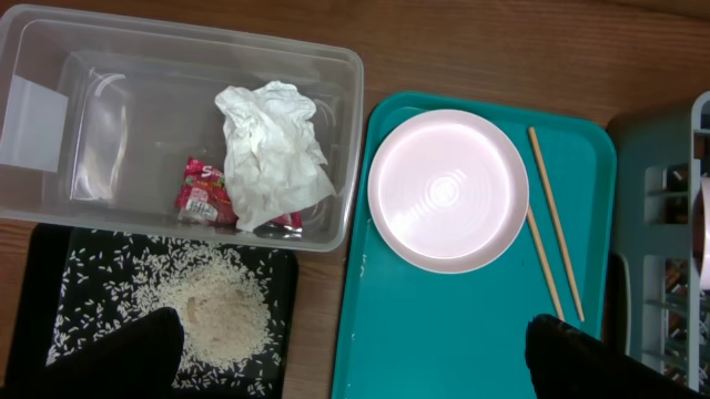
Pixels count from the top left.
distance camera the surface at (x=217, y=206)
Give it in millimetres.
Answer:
377 mm.
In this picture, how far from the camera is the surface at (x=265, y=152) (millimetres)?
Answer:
372 mm.
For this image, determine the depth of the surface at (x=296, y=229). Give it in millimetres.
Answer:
400 mm.
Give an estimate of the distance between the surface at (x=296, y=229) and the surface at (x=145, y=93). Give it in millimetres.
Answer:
234 mm.
